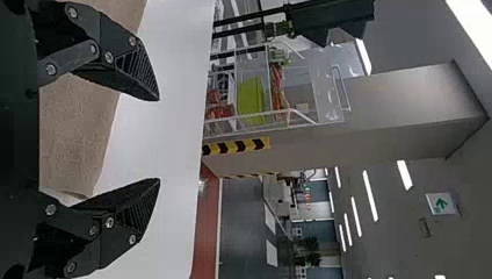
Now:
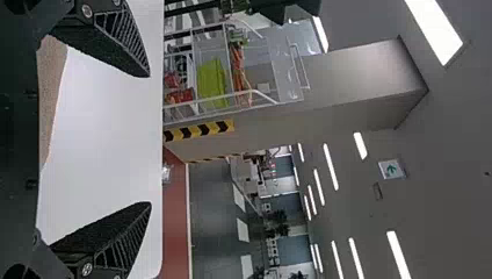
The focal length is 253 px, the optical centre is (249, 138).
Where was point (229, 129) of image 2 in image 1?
[265, 147]
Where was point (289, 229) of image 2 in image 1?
[321, 259]
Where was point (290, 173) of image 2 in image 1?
[325, 199]
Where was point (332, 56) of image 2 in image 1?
[376, 78]
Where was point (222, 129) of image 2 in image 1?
[258, 147]
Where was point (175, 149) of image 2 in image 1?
[211, 163]
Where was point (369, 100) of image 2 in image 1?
[417, 126]
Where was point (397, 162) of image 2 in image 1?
[449, 196]
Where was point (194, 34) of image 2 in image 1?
[237, 54]
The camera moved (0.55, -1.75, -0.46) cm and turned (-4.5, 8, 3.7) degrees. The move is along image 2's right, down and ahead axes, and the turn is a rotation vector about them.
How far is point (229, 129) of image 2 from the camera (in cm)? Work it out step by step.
Match in image 1: (265, 147)
Lens distortion: small
Without the rotation = (265, 147) rotated by (4.5, -8, -3.7) degrees = (230, 127)
Parallax in y = 127 - 129 = -2 px, too small to triangulate
Depth: about 258.8 cm
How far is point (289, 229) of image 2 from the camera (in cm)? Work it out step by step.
Match in image 1: (321, 259)
Lens distortion: small
Without the rotation = (321, 259) rotated by (4.5, -8, -3.7) degrees = (289, 229)
Parallax in x = 289 - 289 = 0 px, too small to triangulate
Depth: about 905.6 cm
